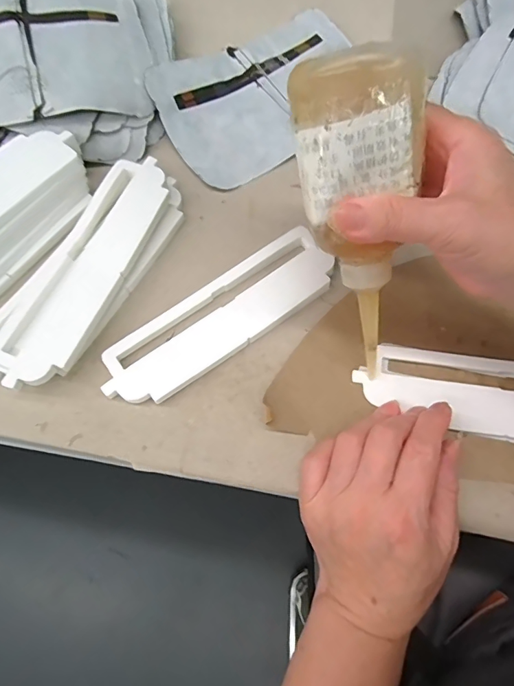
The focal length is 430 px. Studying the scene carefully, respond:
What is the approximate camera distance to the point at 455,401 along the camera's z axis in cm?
28.4

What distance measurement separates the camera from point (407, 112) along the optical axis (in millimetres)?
195

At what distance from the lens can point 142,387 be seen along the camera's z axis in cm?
28.4

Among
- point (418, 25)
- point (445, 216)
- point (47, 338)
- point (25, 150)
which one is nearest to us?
point (445, 216)

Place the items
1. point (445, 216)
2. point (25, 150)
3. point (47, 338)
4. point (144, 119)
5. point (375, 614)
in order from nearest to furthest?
point (445, 216) → point (375, 614) → point (47, 338) → point (25, 150) → point (144, 119)

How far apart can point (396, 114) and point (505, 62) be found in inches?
8.82

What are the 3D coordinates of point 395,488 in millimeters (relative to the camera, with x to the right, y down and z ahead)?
(75, 79, 234)

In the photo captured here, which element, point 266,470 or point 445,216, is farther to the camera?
point 266,470

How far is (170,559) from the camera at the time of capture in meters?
0.923

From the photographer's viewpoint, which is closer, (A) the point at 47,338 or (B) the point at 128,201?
(A) the point at 47,338

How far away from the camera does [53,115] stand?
1.047 feet

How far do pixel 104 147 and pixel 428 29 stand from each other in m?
0.314

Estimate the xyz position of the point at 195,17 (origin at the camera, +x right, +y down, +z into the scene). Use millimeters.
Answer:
(-59, -311, 412)

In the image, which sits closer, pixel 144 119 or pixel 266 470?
pixel 266 470

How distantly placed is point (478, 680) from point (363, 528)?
0.180 m

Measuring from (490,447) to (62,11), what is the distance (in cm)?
45.8

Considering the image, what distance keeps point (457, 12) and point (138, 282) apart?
0.384m

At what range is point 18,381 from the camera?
0.271 metres

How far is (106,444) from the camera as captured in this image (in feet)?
0.920

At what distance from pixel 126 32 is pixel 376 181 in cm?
28.3

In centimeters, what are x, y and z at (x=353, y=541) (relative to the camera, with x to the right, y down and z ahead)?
(5.4, 11.1, 24.0)

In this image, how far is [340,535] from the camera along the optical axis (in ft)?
0.803

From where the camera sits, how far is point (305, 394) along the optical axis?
29.1 centimetres
